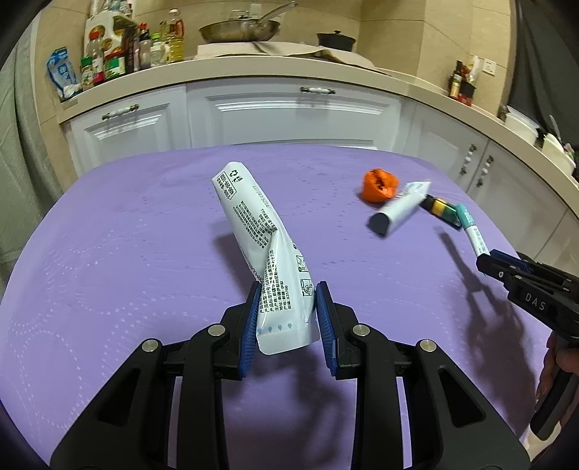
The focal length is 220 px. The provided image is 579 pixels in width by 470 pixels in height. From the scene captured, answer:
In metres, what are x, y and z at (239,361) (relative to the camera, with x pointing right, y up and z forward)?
(-0.017, -0.042, 0.064)

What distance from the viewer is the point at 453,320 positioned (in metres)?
0.15

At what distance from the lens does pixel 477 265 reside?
0.17 metres

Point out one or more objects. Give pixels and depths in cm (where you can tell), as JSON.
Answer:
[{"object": "worktop", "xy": [109, 253], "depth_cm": 17.5}, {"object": "white pouch", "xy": [268, 253]}]

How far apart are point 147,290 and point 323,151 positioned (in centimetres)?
34.5

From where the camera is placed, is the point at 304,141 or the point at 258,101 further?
the point at 304,141

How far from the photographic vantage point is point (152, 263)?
6.93 inches

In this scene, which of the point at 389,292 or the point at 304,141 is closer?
the point at 389,292

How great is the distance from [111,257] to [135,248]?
0.03 meters

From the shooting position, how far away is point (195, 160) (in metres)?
0.32

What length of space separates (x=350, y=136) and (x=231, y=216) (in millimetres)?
763

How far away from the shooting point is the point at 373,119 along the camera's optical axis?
74.5 centimetres

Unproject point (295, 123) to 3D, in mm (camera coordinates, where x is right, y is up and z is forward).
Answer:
(13, 357, 660)

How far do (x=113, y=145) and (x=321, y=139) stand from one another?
2.251 feet

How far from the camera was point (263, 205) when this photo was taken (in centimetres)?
14.0

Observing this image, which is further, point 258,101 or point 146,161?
point 258,101

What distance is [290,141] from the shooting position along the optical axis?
2.289 ft

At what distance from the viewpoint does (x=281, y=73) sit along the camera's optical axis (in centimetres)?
52.1
